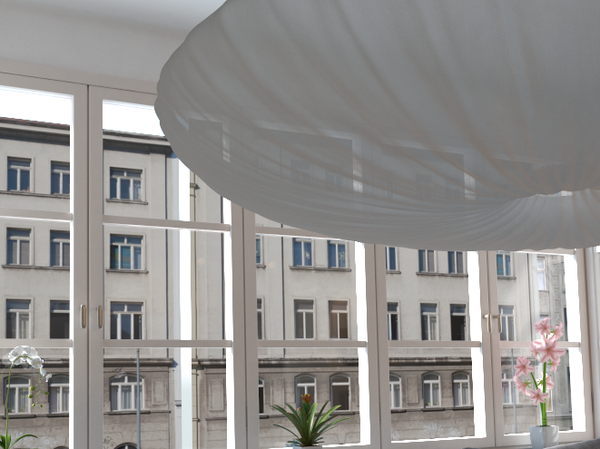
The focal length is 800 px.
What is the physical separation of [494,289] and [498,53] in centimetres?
345

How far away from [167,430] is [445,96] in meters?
56.4

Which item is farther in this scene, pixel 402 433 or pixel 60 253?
pixel 60 253

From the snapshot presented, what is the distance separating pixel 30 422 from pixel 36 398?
1.65m

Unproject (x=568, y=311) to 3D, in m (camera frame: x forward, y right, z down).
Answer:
(31.06, 10.61, 3.41)

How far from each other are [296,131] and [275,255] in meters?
53.8

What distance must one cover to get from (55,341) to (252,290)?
887mm

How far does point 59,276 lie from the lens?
57114 mm

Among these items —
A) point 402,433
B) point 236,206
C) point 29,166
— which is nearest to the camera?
point 236,206

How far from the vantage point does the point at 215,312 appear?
5447 centimetres

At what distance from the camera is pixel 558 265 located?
5733cm

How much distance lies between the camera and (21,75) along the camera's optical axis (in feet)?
11.4

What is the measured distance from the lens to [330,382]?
5243cm

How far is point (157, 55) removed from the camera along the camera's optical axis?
147 inches

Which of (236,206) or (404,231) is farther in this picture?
(236,206)

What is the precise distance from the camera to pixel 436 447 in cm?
391

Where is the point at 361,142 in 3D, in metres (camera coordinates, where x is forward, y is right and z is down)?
(1.14, 0.09, -0.11)

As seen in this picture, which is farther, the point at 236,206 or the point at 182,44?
the point at 236,206

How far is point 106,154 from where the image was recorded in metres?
58.6

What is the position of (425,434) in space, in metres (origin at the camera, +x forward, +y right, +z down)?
(50.43, 8.08, 13.56)

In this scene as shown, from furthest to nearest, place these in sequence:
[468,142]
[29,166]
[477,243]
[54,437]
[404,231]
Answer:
1. [29,166]
2. [54,437]
3. [477,243]
4. [404,231]
5. [468,142]

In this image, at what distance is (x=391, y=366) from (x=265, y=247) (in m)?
11.8

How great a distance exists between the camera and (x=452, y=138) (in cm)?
109
